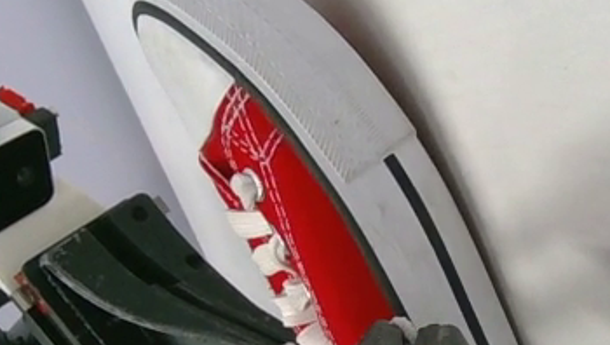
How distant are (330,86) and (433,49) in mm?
30

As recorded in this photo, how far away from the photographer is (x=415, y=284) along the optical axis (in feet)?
0.617

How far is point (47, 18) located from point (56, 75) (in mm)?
59

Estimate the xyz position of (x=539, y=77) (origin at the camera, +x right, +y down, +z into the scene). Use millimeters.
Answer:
(45, -18, 140)

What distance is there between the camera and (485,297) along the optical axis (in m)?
0.191

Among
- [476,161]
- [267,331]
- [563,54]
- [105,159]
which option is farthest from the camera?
[105,159]

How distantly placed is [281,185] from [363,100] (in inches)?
1.21

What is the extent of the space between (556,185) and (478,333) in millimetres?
57

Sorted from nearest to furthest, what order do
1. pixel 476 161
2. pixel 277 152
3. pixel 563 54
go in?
pixel 563 54 → pixel 476 161 → pixel 277 152

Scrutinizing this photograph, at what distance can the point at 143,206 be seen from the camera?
35.5 cm

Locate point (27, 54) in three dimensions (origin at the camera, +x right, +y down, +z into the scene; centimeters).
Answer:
(-28.2, -11.9, 84.7)

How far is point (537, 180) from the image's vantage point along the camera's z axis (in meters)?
0.155

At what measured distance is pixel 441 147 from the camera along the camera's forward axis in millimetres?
190

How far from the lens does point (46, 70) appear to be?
2.795 ft

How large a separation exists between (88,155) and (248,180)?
2.270ft

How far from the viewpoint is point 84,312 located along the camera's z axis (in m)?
0.328

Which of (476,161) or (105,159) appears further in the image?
(105,159)

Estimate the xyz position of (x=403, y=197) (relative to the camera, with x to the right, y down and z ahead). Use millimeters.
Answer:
(25, 6, 188)

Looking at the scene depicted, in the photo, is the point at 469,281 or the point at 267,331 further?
the point at 267,331

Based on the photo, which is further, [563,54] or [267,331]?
[267,331]

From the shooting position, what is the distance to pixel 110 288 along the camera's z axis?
0.321 metres

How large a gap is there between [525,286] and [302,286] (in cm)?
6.3

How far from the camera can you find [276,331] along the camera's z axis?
0.999ft
